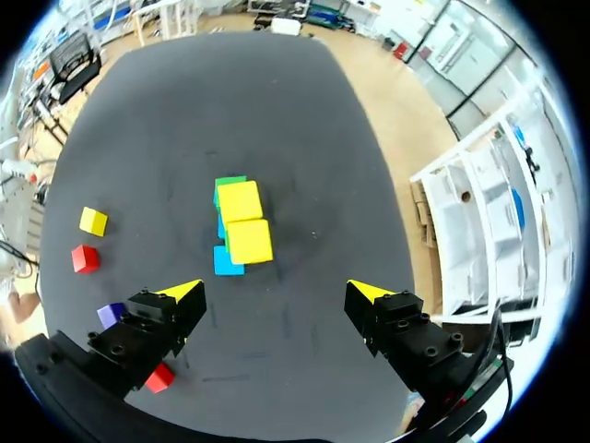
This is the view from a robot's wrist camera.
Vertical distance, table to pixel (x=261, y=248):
8.8 cm
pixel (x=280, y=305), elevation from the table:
0.0 cm
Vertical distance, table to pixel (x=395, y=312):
16.6 cm
